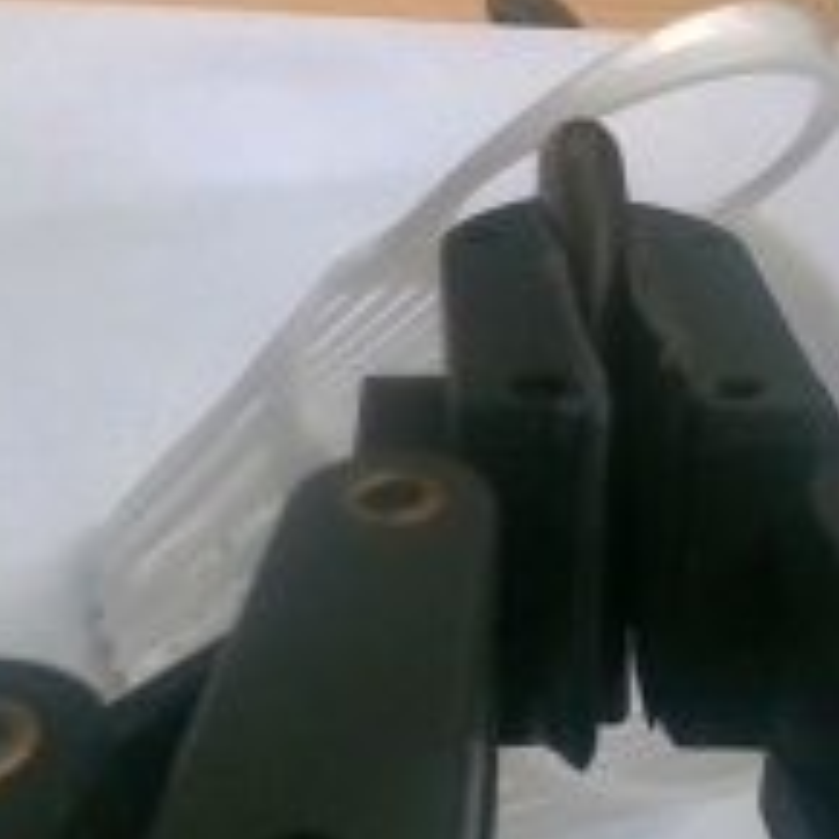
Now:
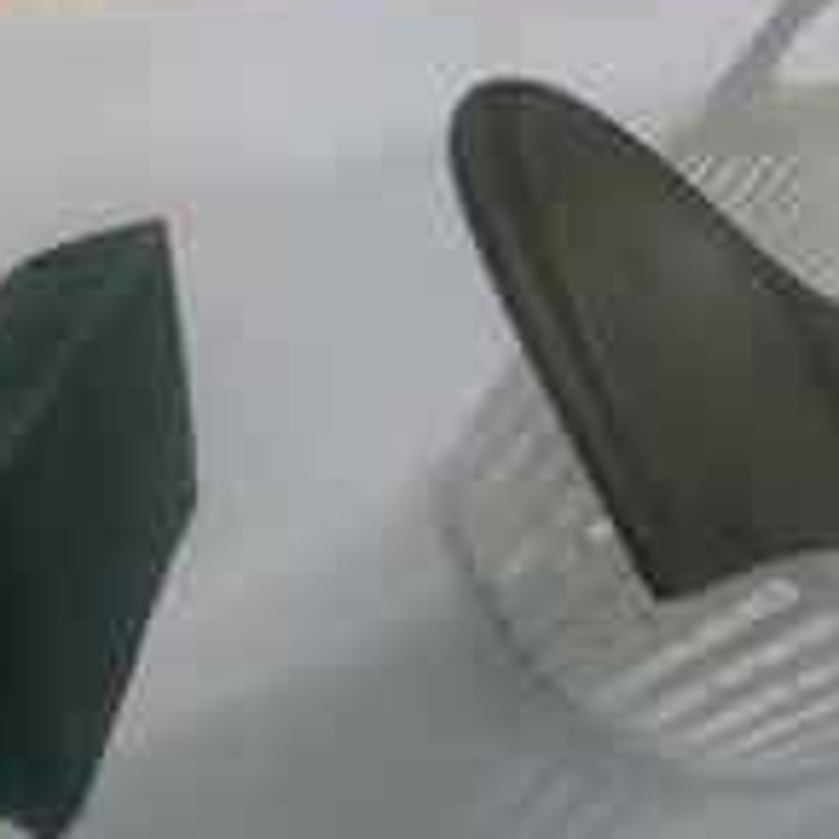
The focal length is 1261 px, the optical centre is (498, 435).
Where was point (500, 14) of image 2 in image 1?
[205, 74]
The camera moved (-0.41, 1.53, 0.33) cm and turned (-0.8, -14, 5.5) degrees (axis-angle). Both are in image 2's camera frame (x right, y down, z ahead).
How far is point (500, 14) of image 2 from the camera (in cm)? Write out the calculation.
Same point in image 1: (205, 74)
Lens distortion: small
Without the rotation = (205, 74) rotated by (0.8, 14, -5.5) degrees = (484, 80)
Disparity in y = 80 - 14 = 66 px
Pixels from centre = 80 - 435 = -355 px
Depth = (focal length * move down - pixels from centre * move ahead) / disparity = (1261 * 1.53 - (-355) * 0.33) / 66 = (1929.33 - (-117.15)) / 66 = 2046.48 / 66 = 31.0 cm
